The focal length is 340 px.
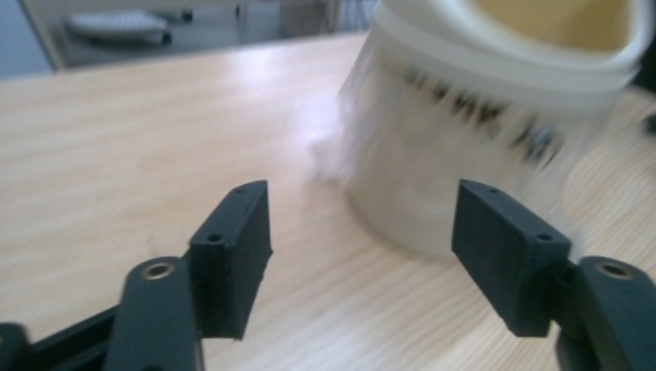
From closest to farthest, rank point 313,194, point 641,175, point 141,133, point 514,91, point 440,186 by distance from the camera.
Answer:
point 514,91 → point 440,186 → point 313,194 → point 141,133 → point 641,175

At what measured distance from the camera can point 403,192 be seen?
0.19 m

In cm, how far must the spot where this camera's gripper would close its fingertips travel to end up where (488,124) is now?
7.9

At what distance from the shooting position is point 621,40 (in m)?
0.16

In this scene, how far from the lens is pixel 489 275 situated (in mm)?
84

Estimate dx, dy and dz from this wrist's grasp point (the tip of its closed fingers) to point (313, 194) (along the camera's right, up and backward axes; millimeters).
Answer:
(-21, 0, -150)

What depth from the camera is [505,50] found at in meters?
0.13

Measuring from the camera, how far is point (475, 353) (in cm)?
18.7

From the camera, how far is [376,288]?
20.9 centimetres

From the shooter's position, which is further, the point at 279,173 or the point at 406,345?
the point at 279,173

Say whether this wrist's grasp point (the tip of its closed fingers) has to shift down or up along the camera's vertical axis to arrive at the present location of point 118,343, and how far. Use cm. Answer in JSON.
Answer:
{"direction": "down", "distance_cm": 1.7}

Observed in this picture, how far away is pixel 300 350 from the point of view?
7.01 inches

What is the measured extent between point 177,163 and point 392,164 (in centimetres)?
17.9

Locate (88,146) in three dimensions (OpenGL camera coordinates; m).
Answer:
(-0.195, 0.032, -0.273)

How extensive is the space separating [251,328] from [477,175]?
144 mm

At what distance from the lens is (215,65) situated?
39.8 centimetres

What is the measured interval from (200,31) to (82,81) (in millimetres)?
1792

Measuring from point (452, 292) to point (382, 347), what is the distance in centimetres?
6.1

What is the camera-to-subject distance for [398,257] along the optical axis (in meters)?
0.23

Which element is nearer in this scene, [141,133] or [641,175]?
[141,133]

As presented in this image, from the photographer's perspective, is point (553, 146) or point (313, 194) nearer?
point (553, 146)

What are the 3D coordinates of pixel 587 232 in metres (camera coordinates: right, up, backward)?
(0.208, -0.038, -0.264)

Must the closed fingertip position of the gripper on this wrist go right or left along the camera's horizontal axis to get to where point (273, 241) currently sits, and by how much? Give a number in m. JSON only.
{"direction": "left", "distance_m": 0.047}

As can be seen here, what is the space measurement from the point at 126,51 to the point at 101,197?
1737mm

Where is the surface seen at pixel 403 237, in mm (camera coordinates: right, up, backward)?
(51, -35, -222)

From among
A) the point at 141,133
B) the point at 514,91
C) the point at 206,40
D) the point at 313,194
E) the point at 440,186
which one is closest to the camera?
the point at 514,91

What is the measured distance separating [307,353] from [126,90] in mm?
312
